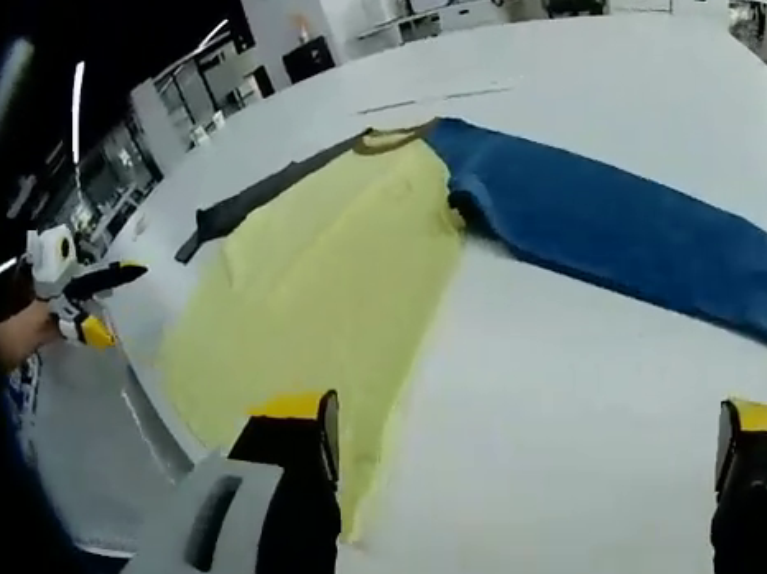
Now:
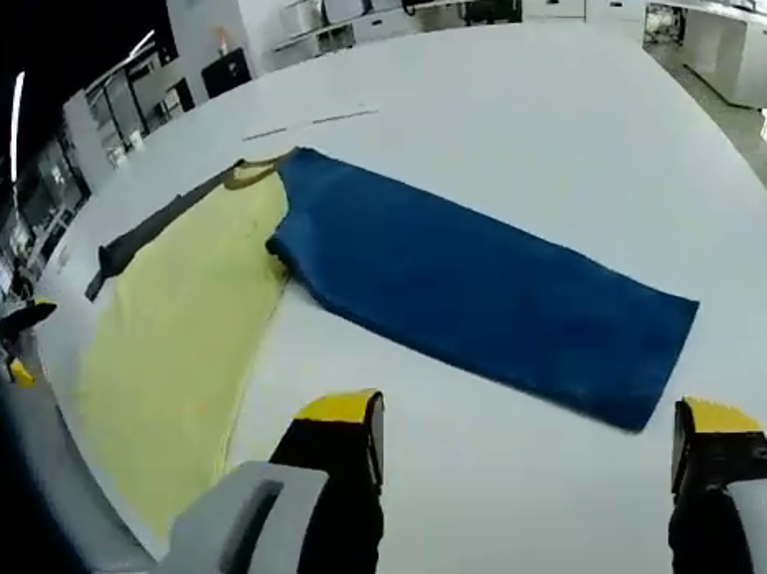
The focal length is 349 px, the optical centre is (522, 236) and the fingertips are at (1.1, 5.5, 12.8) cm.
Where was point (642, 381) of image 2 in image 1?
out of view
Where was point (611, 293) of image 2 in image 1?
out of view
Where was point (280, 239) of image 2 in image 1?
[471, 193]
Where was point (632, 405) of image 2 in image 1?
out of view
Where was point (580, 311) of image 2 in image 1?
[748, 265]
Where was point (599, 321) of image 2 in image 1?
[765, 273]
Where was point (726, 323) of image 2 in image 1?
out of view
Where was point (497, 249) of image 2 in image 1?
[674, 211]
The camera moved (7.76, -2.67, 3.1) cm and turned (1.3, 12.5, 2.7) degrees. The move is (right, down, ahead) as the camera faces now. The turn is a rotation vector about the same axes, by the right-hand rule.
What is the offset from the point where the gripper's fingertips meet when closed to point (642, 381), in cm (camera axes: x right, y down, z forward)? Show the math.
In image 1: out of view, so can't triangulate
Depth ~ 16.7 cm
Right of the camera ~ 6.4 cm
Down from the camera ~ 7.7 cm
From the fingertips = (right, down, depth) - fingertips = (6.4, 7.7, 16.7) - (1.1, 5.5, 12.8) = (5.3, 2.2, 3.9) cm
Is that point where the fingertips would close? no
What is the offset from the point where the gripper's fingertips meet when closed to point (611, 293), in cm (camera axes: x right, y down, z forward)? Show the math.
In image 1: out of view, so can't triangulate
Depth ~ 21.0 cm
Right of the camera ~ 5.5 cm
Down from the camera ~ 3.5 cm
From the fingertips = (right, down, depth) - fingertips = (5.5, 3.5, 21.0) - (1.1, 5.5, 12.8) = (4.4, -2.0, 8.2) cm
Is that point where the fingertips would close? no
